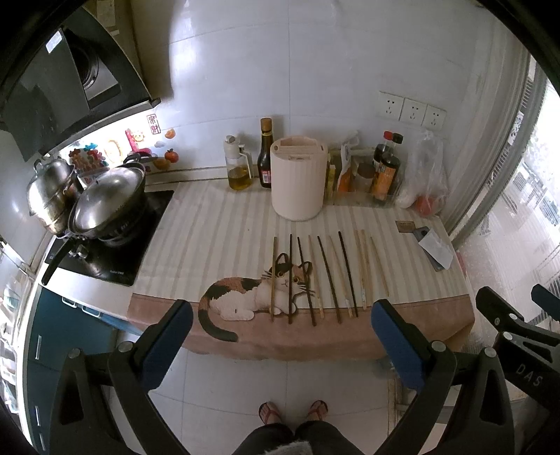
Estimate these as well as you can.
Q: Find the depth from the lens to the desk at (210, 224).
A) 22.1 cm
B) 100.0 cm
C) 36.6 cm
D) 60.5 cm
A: D)
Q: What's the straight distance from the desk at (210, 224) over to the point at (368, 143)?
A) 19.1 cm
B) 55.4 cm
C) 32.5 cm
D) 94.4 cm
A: B)
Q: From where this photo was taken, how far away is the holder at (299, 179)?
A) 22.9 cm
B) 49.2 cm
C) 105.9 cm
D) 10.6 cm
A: B)
